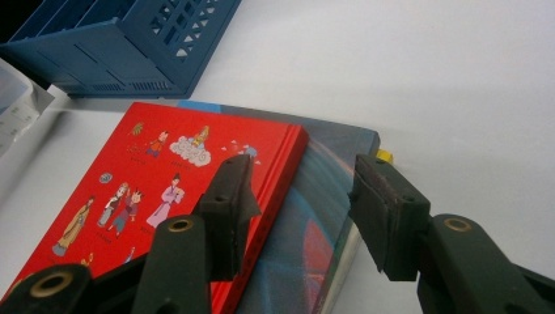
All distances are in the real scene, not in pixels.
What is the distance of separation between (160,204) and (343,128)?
12.2 cm

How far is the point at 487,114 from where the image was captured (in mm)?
169

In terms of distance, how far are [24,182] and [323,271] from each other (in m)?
0.402

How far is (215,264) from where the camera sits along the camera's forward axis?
0.074 meters

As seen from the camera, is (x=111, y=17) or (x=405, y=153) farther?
(x=111, y=17)

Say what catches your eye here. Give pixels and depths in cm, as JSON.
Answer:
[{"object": "dark blue book", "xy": [321, 196], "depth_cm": 15.3}, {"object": "red picture book", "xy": [149, 190], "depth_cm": 19.0}, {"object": "blue three-slot file holder", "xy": [119, 39], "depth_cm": 24.3}]

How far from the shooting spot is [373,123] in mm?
197

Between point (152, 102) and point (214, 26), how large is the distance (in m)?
0.110

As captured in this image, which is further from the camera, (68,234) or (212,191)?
(68,234)

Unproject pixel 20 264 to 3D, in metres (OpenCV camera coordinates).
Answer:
(-0.254, 0.107, 0.280)

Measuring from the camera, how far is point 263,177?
0.512 feet

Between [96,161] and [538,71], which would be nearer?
[538,71]

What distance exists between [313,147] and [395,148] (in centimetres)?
5.7

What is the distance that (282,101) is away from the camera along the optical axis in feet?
0.793

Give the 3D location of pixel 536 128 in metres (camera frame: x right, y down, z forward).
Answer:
(0.143, -0.016, 0.156)

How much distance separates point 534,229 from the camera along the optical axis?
0.136 metres

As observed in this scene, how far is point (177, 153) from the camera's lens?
0.639 feet

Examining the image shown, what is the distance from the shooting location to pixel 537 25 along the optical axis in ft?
0.602
